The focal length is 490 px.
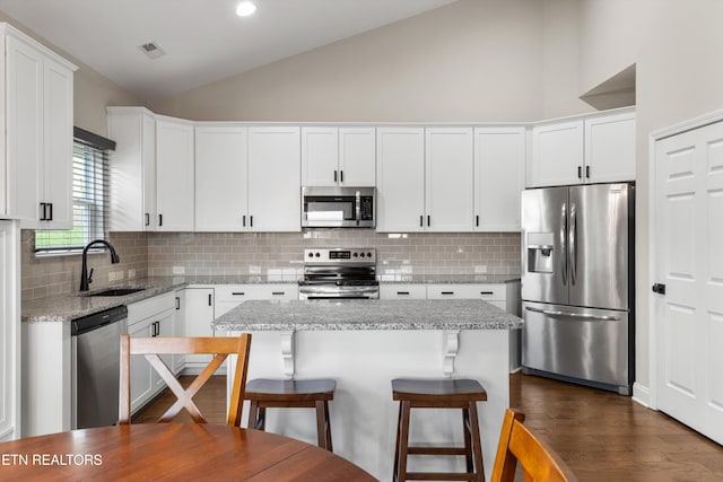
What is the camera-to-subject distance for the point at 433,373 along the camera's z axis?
8.05 feet

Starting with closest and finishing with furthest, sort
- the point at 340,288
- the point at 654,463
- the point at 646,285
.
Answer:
the point at 654,463, the point at 646,285, the point at 340,288

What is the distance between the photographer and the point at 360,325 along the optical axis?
2213 mm

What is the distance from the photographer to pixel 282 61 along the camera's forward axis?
17.3 feet

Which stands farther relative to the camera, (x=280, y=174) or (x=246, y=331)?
(x=280, y=174)

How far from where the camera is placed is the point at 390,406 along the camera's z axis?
244 centimetres

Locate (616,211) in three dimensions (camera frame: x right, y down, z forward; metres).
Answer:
(2.12, -0.24, 4.07)

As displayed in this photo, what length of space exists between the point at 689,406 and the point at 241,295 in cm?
368

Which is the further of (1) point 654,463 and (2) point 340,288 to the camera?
(2) point 340,288

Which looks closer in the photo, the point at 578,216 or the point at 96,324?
the point at 96,324

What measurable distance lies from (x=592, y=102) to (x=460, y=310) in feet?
11.6

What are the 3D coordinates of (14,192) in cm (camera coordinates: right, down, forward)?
(-180, -25, 254)

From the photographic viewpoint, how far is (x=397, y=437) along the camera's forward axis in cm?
236

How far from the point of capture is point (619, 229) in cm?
405

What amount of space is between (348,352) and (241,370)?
91cm

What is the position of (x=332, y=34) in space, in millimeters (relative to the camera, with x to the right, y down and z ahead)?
(-299, -2149, 5086)

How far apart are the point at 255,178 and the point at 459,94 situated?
7.77ft

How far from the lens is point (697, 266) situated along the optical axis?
10.6ft

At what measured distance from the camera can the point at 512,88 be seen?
530 cm

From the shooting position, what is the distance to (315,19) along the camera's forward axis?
4.60m

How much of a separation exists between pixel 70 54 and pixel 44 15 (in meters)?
0.59

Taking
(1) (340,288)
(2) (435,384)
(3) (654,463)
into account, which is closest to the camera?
(2) (435,384)

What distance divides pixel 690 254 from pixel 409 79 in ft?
10.5
